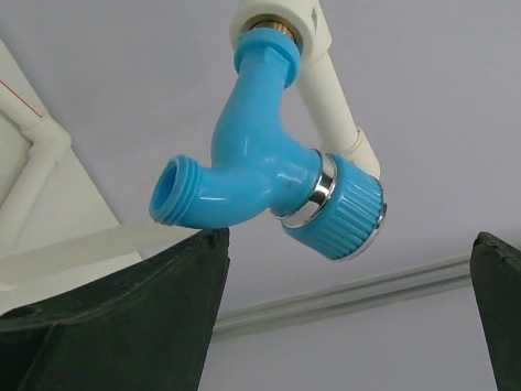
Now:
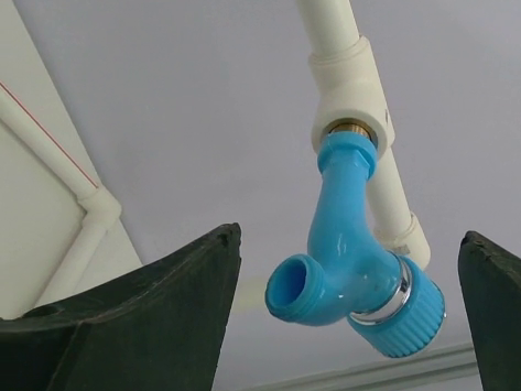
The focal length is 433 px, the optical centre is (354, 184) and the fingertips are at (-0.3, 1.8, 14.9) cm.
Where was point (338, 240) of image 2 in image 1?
[245, 141]
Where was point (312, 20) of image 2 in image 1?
out of view
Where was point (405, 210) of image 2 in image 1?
[350, 125]
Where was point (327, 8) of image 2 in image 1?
out of view
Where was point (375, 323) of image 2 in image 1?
[302, 224]
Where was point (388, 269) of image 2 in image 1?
[304, 165]
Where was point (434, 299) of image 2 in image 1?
[367, 193]
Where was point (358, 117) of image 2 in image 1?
[278, 13]
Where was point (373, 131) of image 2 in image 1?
[297, 30]
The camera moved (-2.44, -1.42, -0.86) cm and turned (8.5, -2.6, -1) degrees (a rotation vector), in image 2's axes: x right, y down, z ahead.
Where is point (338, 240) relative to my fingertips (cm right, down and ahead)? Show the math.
In image 1: (245, 141)
Lens distortion: small
Corrected for the turn = (245, 141) rotated by (-8.5, 2.6, 1) degrees = (266, 204)
Disparity in x = 266 − 338 = -72 px
Pixels from centre = 266 − 354 = -88 px
Depth = (focal length × move right − pixels from centre × move ahead) ÷ disparity = (433 × (-2.44) − (-88) × (-0.86)) ÷ (-72) = (-1056.52 − 75.68) ÷ (-72) = -1132.2 ÷ (-72) = 15.7 cm
Right of the camera = (x − centre x) × depth ÷ focal length = (338 − 354) × 15.7 ÷ 433 = -0.6 cm
Down from the camera = (y − centre y) × depth ÷ focal length = (240 − 184) × 15.7 ÷ 433 = 2.0 cm
Offset = (right, down, depth) − fingertips = (-0.6, 2.0, 15.7) − (-0.3, 1.8, 14.9) = (-0.3, 0.2, 0.8) cm
Is that point where the fingertips would close? yes
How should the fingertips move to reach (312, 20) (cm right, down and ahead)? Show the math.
In image 1: out of view, so can't triangulate
Depth by eye ≈ 19.0 cm
Right of the camera = (x − centre x) × depth ÷ focal length = (312 − 354) × 19.0 ÷ 433 = -1.8 cm
Down from the camera = (y − centre y) × depth ÷ focal length = (20 − 184) × 19.0 ÷ 433 = -7.2 cm
Offset = (right, down, depth) − fingertips = (-1.8, -7.2, 19.0) − (-0.3, 1.8, 14.9) = (-1.5, -9.0, 4.1) cm
Is that point where the fingertips would close? no
